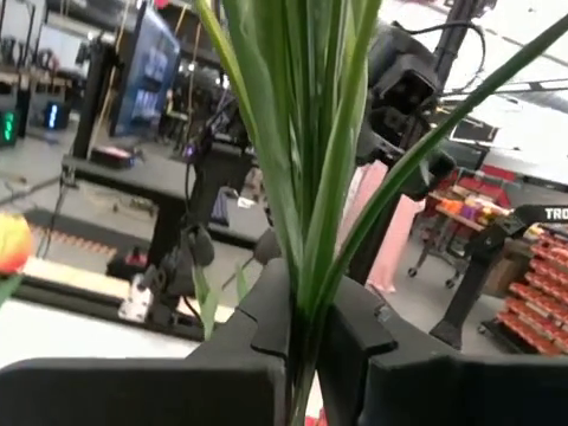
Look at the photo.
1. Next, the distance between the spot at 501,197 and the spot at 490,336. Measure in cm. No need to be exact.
Around 183 cm, point to point.
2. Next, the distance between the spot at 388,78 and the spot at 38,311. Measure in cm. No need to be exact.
Around 71 cm, point to point.
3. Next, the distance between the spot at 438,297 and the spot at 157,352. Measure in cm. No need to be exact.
Around 444 cm, point to point.
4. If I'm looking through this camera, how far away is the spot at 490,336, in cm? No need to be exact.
Close to 378 cm.
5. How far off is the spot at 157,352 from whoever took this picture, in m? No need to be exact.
Around 0.71 m.
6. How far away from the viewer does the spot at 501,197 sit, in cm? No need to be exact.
Close to 479 cm.
